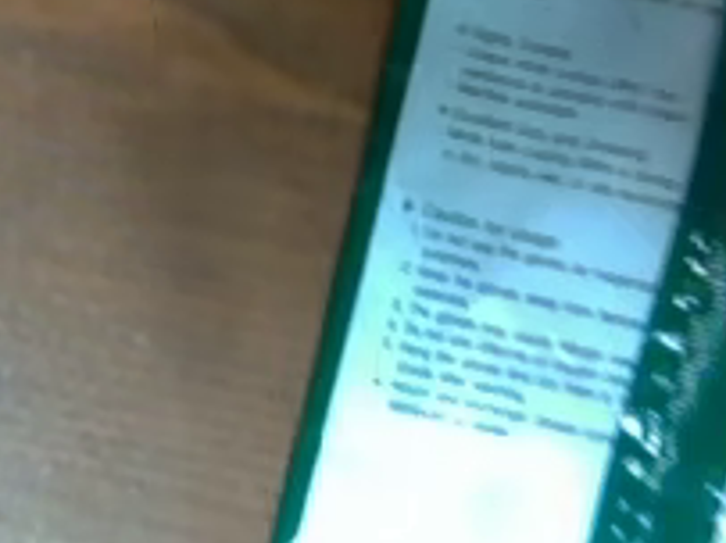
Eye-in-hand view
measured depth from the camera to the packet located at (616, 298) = 21.7 centimeters
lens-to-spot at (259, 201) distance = 21.9 centimeters
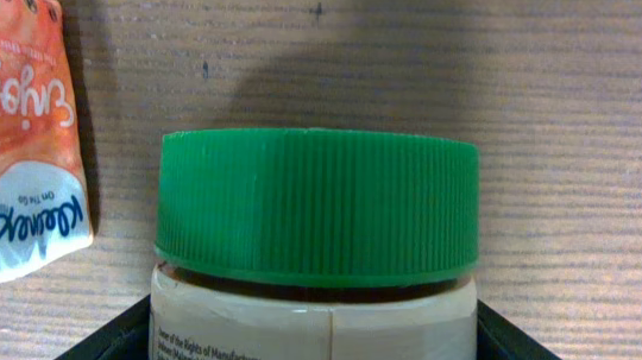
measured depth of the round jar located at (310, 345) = 5.7 centimeters
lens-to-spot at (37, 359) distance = 11.5 centimeters
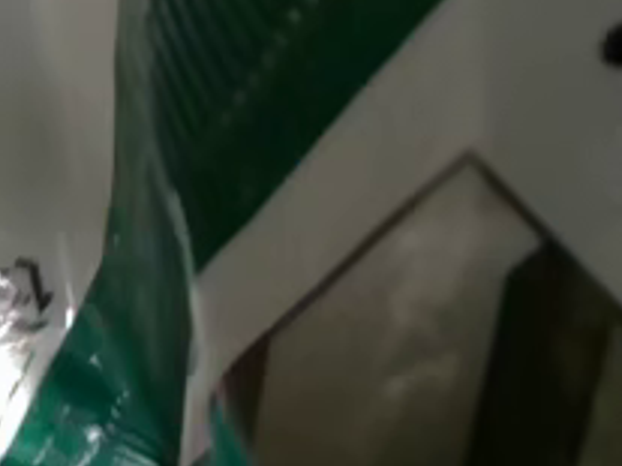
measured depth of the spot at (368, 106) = 7.0 centimeters
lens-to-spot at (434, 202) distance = 6.9 centimeters
